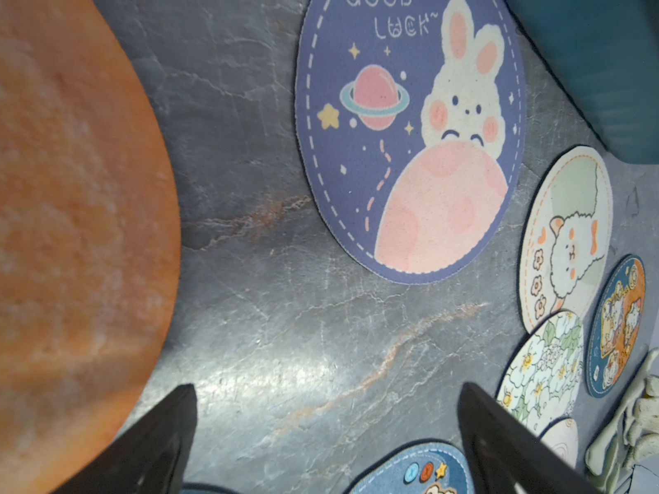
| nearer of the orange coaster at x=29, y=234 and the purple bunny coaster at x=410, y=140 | the orange coaster |
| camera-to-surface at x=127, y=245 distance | 91 millimeters |
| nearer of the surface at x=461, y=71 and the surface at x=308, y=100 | the surface at x=308, y=100 |
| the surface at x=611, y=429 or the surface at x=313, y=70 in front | the surface at x=313, y=70 |
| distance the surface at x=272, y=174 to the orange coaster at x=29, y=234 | 81 millimeters |
